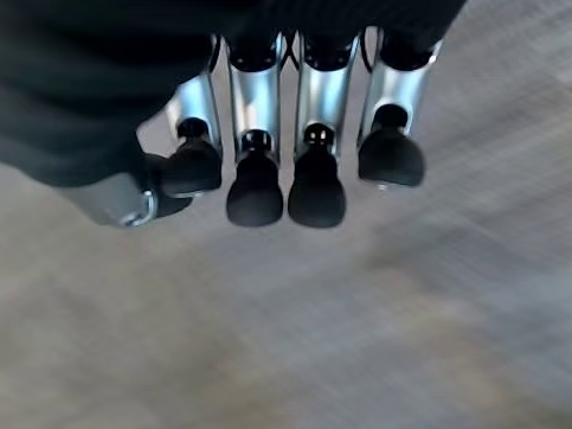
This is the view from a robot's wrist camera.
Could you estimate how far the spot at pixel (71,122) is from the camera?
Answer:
6.6 cm.
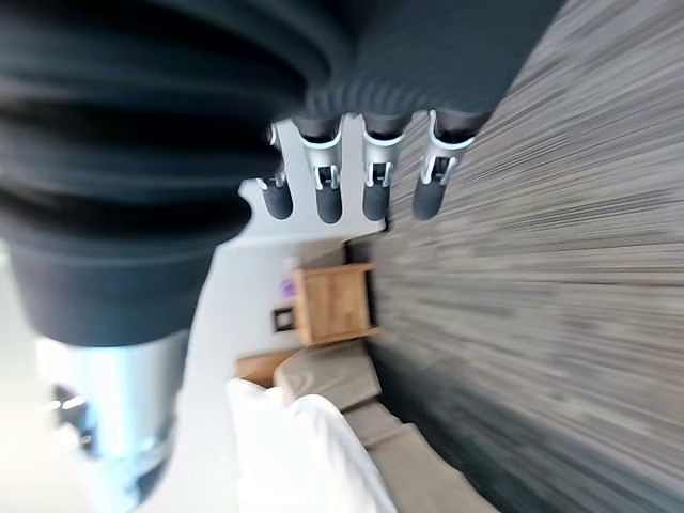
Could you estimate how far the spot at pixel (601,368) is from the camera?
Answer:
65.8 cm.
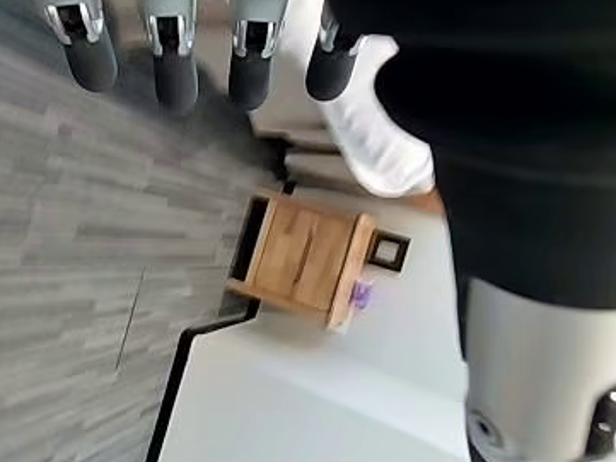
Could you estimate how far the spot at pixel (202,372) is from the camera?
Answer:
154.5 cm.
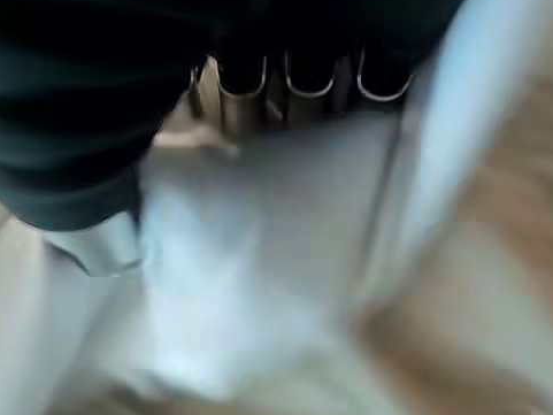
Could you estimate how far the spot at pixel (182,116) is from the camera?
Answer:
10.9 cm.
